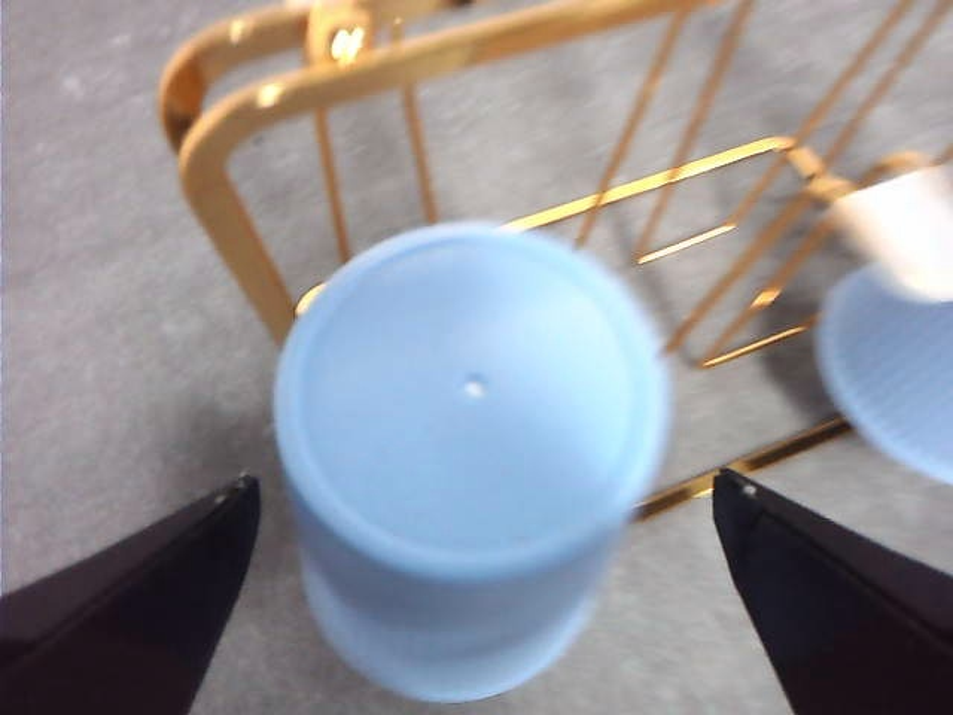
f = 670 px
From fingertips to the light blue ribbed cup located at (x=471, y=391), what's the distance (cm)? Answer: 4.2 centimeters
